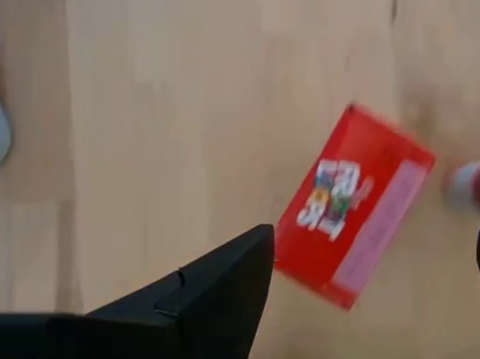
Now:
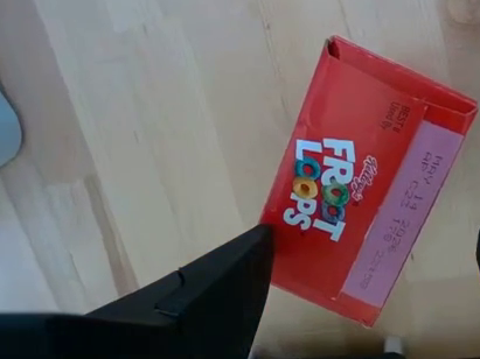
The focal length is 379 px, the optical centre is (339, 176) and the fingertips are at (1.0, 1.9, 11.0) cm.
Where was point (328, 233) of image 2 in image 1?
[327, 235]
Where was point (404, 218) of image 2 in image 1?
[382, 222]
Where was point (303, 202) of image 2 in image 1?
[315, 206]
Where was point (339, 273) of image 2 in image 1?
[332, 265]
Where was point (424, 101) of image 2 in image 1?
[408, 145]
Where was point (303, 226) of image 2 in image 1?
[309, 227]
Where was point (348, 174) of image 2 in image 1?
[351, 188]
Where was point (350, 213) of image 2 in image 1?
[347, 218]
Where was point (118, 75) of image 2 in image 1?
[126, 116]
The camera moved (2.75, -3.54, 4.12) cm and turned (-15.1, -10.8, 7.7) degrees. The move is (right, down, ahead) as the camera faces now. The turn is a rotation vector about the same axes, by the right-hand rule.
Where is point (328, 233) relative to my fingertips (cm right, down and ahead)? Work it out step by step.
Match in image 1: (327, 235)
Lens distortion: small
Without the rotation = (327, 235) rotated by (15.1, 10.8, -7.7) degrees = (400, 131)
Shift in y = 131 - 233 = -102 px
Pixels from centre = 131 - 176 = -45 px
Depth = (focal length · move down - pixels from centre · move ahead) / shift = (379 · (-3.54) - (-45) · 4.12) / (-102) = (-1341.66 - (-185.4)) / (-102) = -1156.26 / (-102) = 11.3 cm
Right of the camera = (x - centre x) · depth / focal length = (328 - 339) · 11.3 / 379 = -0.3 cm
Down from the camera = (y - centre y) · depth / focal length = (233 - 176) · 11.3 / 379 = 1.7 cm
From the fingertips = (right, down, depth) - fingertips = (-0.3, 1.7, 11.3) - (1.0, 1.9, 11.0) = (-1.3, -0.2, 0.3) cm
Would closing now pinch that exact spot? yes
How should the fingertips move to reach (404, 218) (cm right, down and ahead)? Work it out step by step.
Match in image 1: (382, 222)
Lens distortion: small
Without the rotation = (382, 222) rotated by (15.1, 10.8, -7.7) degrees = (457, 110)
Shift in y = 110 - 218 = -108 px
Pixels from centre = 110 - 176 = -66 px
Depth = (focal length · move down - pixels from centre · move ahead) / shift = (379 · (-3.54) - (-66) · 4.12) / (-108) = (-1341.66 - (-271.92)) / (-108) = -1069.74 / (-108) = 9.9 cm
Right of the camera = (x - centre x) · depth / focal length = (404 - 339) · 9.9 / 379 = 1.7 cm
Down from the camera = (y - centre y) · depth / focal length = (218 - 176) · 9.9 / 379 = 1.1 cm
From the fingertips = (right, down, depth) - fingertips = (1.7, 1.1, 9.9) - (1.0, 1.9, 11.0) = (0.7, -0.8, -1.1) cm
Would closing now pinch that exact spot? maybe
